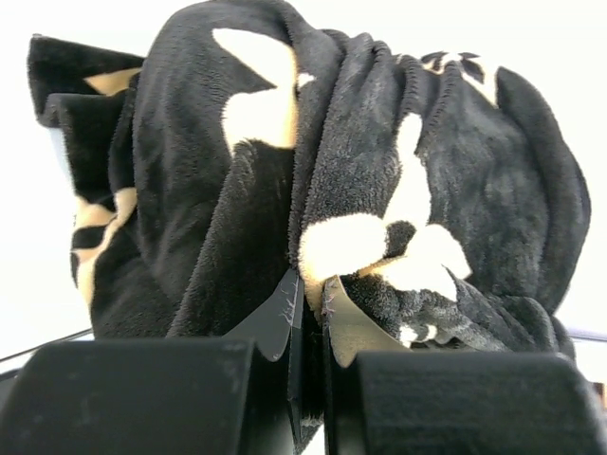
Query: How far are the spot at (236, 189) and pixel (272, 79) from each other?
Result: 5.6 cm
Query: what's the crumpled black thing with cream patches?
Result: a piece of soft fabric
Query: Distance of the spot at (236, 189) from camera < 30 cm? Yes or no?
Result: yes
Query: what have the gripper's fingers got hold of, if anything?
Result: the fingers are pinching a bunched-up dark cloth with pale patches.
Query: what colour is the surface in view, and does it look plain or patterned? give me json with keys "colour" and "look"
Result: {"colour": "white", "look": "plain"}
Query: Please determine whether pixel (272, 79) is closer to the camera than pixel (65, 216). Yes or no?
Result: yes
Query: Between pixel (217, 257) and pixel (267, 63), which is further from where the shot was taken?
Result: pixel (267, 63)
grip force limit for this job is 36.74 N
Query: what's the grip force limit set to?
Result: 36.74 N
